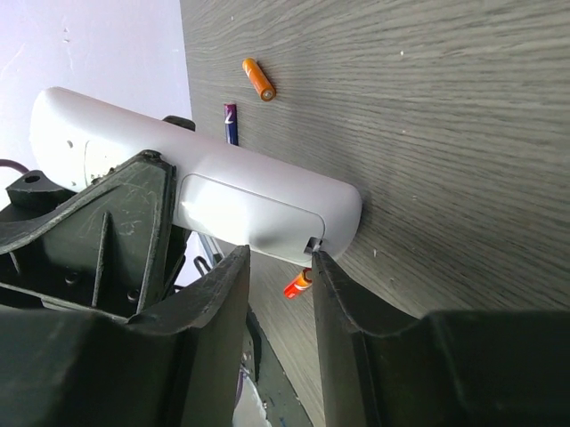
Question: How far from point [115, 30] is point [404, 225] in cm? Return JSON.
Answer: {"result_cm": 59.2}

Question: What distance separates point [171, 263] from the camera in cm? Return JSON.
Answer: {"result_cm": 18.4}

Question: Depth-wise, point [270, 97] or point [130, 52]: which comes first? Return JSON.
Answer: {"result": "point [270, 97]"}

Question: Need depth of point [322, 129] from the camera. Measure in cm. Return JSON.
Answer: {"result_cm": 17.5}

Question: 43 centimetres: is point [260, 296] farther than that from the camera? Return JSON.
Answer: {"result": false}

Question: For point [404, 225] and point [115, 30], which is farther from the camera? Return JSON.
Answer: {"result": "point [115, 30]"}

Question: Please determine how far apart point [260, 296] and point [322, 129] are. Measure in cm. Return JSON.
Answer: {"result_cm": 21.3}

